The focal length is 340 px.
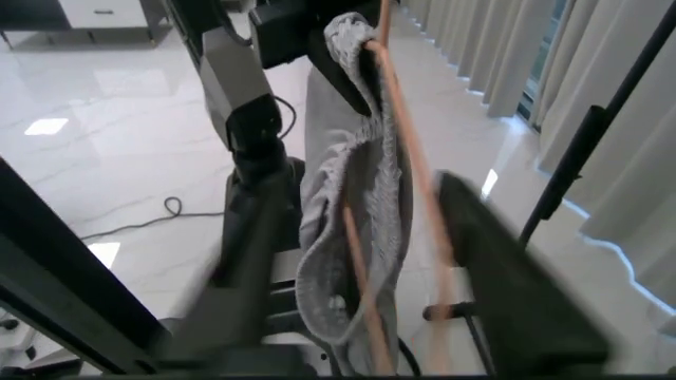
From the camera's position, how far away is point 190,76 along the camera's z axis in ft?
7.761

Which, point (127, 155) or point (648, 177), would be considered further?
point (127, 155)

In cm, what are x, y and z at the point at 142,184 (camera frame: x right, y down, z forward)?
(-90.7, -2.9, 157.9)

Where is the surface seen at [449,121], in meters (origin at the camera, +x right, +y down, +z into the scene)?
(0.659, -0.400, 1.984)

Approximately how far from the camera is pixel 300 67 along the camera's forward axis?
2.557 metres

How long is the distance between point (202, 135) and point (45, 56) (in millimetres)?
2118

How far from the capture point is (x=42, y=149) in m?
1.827

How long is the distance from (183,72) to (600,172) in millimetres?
2534

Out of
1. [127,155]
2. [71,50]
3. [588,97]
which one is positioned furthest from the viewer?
[71,50]

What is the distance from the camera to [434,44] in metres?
2.872

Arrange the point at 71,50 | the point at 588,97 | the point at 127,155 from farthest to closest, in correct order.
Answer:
the point at 71,50 → the point at 127,155 → the point at 588,97

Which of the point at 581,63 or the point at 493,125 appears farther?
the point at 493,125

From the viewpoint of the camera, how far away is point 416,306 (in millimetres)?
1144

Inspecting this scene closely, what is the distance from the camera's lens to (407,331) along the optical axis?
42.65 inches

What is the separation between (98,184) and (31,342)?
78.0cm

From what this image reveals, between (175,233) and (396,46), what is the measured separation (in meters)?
2.341

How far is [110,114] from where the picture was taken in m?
2.051

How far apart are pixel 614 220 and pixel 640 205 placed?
0.102m

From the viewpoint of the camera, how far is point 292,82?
2.372 meters

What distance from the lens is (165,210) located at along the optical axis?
4.741ft

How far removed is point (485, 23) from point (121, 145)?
2.175 metres

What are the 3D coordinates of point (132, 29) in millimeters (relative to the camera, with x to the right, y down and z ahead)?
(-1689, -1339, 2785)
